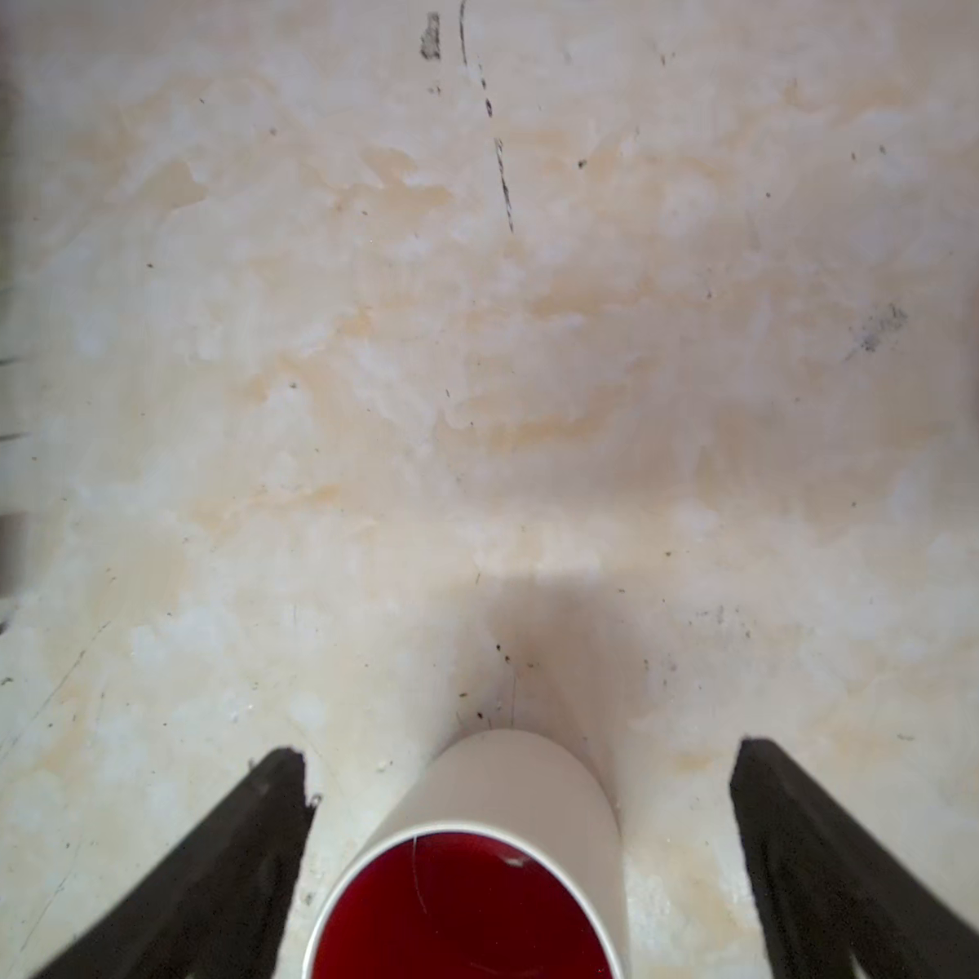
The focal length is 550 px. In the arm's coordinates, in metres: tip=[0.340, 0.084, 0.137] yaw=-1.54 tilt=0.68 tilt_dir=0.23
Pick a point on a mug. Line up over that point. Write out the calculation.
Mug: pixel (471, 899)
Where the gripper would land: (567, 684)
Gap right in the picture ≈ -0.037 m
Gap up in the picture ≈ -0.075 m
Picture right, in the arm's axes = (cos(yaw), sin(yaw)) = (cos(-1.54), sin(-1.54)) = (0.031, -1.000)
Picture up, in the arm's axes = (-sin(yaw), cos(yaw)) = (1.000, 0.031)
Move = gap right × picture right + gap up × picture up = -0.037 × (0.031, -1.000) + (-0.075) × (1.000, 0.031) = (-0.076, 0.035) m
Target = tip + move = (0.340, 0.084) + (-0.076, 0.035) = (0.264, 0.119) m
Length of the move = √((-0.076)² + 0.035²) = 0.084 m
Lined up to begin with (within 0.02 m)? 0.084 ≥ 0.02, so no
